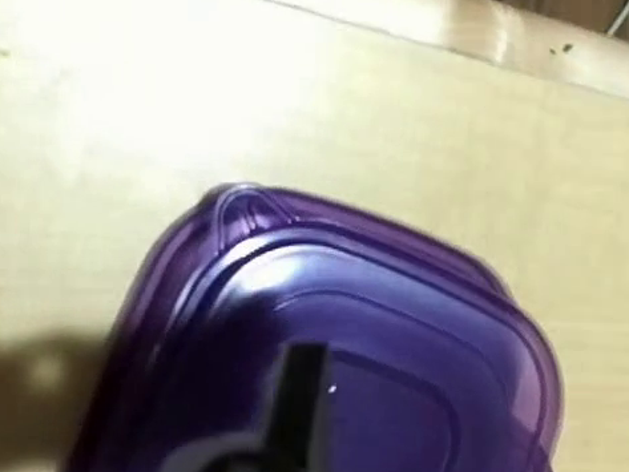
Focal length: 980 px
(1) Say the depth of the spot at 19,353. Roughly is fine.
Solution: about 32 cm
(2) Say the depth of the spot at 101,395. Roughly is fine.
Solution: about 33 cm
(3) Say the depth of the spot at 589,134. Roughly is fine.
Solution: about 39 cm
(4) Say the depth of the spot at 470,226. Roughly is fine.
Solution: about 38 cm
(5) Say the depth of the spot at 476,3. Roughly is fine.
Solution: about 37 cm
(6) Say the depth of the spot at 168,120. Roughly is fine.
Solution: about 33 cm
